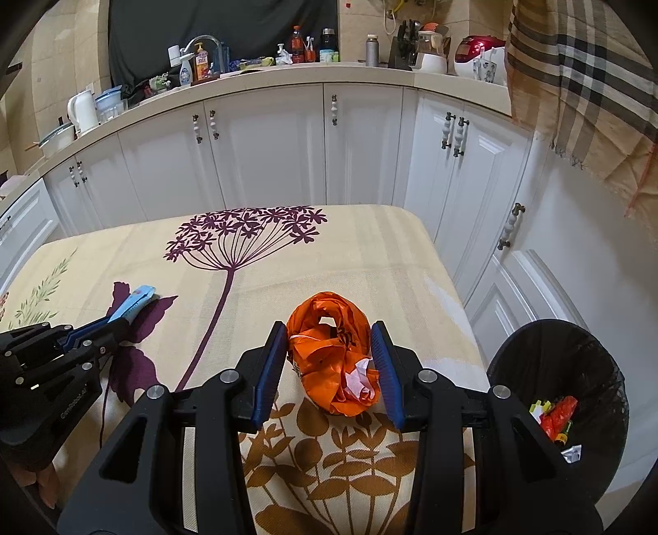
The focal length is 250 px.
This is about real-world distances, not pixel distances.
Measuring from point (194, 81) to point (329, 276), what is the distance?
157.9 cm

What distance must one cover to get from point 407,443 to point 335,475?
0.041m

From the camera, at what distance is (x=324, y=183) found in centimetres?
101.5

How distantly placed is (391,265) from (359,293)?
0.133 ft

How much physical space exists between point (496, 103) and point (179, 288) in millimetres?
640

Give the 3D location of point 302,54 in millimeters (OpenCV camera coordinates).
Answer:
(-157, -1175, 1048)

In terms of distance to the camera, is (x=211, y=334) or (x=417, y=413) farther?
(x=211, y=334)

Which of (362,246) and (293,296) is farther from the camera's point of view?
(362,246)

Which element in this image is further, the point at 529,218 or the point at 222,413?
the point at 529,218

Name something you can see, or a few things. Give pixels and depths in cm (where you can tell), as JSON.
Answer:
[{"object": "black bin", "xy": [559, 395]}, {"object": "crumpled orange plastic bag", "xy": [333, 350], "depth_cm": 9.9}, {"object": "plaid cloth", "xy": [584, 74]}]

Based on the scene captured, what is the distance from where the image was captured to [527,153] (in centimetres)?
35.8

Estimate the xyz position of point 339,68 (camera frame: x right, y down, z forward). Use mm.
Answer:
(32, -671, 676)

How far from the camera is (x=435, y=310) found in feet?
0.551

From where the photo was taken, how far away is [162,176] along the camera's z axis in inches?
33.86

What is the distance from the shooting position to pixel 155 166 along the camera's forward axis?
821mm

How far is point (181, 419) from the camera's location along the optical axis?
5.9 cm

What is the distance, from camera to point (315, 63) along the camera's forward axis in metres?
1.080

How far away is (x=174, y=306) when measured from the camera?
176mm
